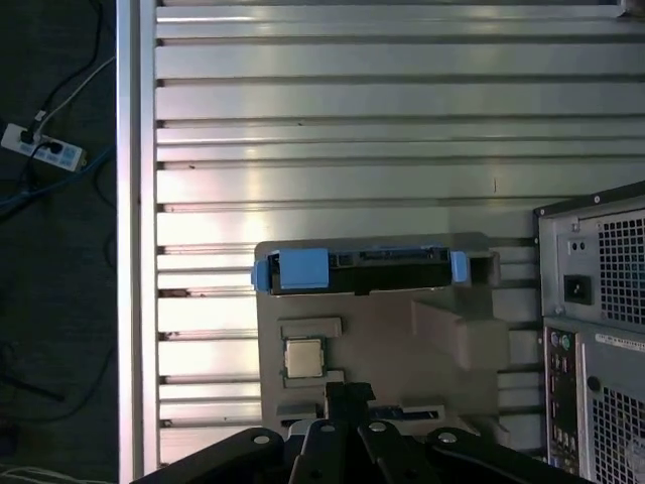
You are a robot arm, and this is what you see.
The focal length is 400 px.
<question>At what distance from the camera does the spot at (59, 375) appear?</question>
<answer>around 116.9 cm</answer>
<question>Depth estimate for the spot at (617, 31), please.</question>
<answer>around 39.1 cm</answer>
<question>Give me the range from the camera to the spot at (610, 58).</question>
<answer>around 38.9 cm</answer>
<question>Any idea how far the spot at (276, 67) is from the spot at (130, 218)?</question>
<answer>around 19.8 cm</answer>
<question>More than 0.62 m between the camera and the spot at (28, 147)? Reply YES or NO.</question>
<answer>YES</answer>
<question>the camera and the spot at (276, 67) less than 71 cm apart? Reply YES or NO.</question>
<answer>YES</answer>
